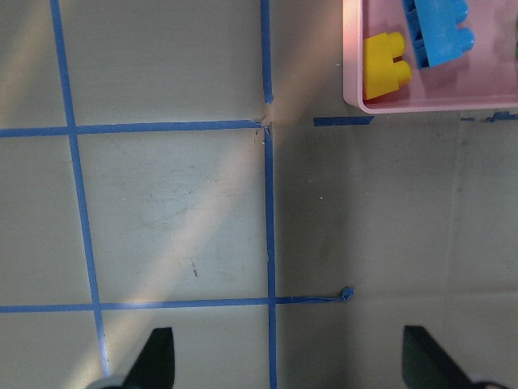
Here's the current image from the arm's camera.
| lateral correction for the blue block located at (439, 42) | Right 7 inches. |
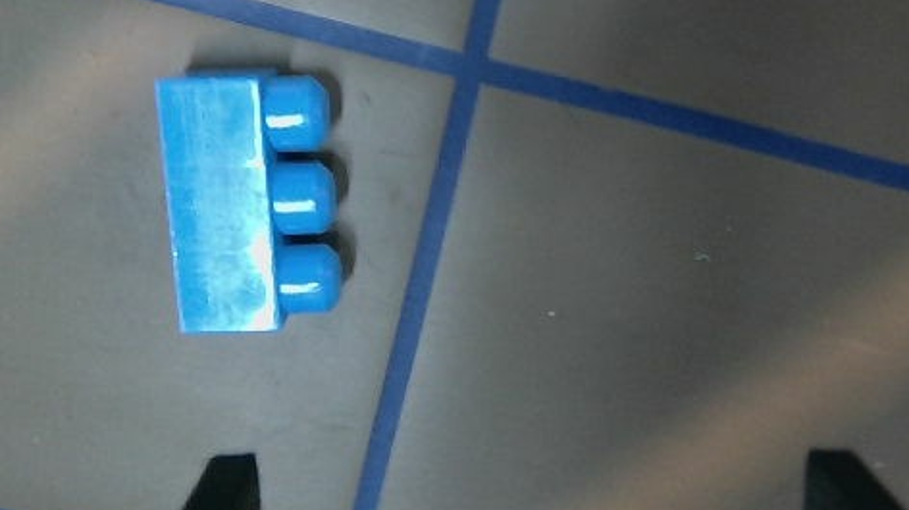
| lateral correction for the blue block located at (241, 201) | Left 4 inches. |
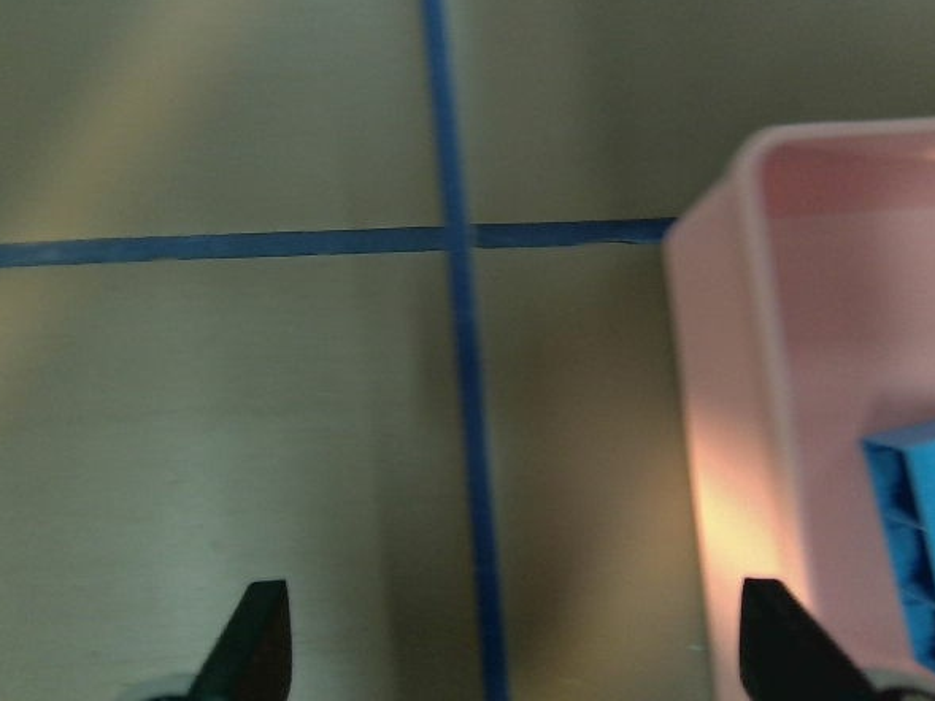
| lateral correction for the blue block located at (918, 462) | Right 6 inches. |
